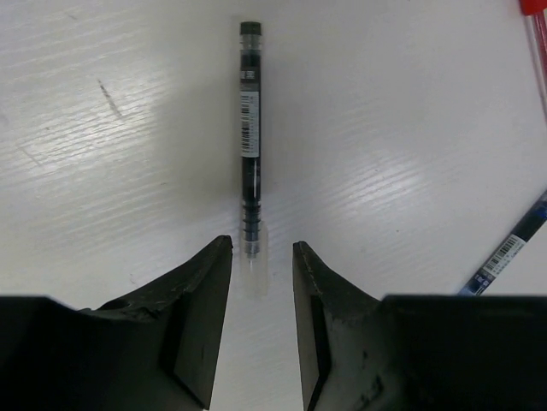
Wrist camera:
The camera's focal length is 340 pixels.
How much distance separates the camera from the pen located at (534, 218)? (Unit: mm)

~217 millimetres.

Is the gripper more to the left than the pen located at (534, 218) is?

Yes.

